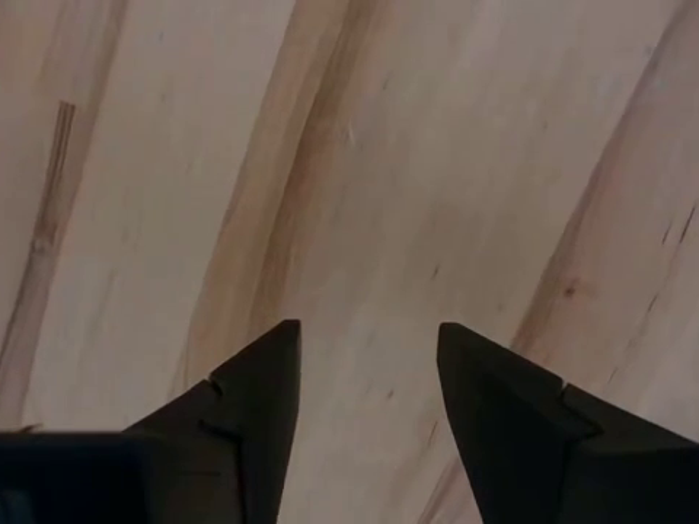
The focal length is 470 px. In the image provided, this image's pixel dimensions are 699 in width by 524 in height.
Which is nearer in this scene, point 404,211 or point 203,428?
point 203,428

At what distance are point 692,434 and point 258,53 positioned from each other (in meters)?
0.175

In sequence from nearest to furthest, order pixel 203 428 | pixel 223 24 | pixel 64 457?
pixel 64 457, pixel 203 428, pixel 223 24

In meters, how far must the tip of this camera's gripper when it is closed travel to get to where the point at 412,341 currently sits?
0.036

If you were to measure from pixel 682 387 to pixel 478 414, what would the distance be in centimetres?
10.3

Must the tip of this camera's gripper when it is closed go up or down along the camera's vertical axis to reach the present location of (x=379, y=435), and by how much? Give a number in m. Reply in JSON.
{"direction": "down", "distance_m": 0.035}

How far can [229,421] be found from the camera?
2.42 inches

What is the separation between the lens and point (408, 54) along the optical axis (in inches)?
5.01

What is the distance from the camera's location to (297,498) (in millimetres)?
154

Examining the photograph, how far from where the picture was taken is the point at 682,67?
0.424 ft

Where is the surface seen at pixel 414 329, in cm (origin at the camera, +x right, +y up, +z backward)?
(1.9, -2.0, -14.3)

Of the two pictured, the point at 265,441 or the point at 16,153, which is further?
the point at 16,153

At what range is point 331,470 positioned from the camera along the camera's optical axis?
15.2 cm

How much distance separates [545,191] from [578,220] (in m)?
0.013

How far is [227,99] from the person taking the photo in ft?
0.422

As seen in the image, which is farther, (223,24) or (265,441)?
(223,24)

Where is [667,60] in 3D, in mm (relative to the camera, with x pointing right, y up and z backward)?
(85, 54, -129)

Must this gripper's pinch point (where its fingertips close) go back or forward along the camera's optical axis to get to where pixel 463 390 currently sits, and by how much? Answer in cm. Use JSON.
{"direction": "back", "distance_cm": 1.9}

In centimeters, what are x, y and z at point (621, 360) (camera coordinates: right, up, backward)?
(8.3, -3.0, -14.6)

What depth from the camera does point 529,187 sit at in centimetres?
13.5

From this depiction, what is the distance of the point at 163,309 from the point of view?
140 mm

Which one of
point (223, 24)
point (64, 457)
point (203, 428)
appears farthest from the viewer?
point (223, 24)

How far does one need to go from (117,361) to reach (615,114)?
162 millimetres

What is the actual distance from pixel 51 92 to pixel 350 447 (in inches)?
5.38

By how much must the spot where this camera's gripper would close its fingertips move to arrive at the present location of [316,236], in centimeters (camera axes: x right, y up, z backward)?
(-1.6, 2.8, -2.7)

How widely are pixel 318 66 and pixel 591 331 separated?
0.365ft

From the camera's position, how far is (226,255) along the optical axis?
0.137 metres
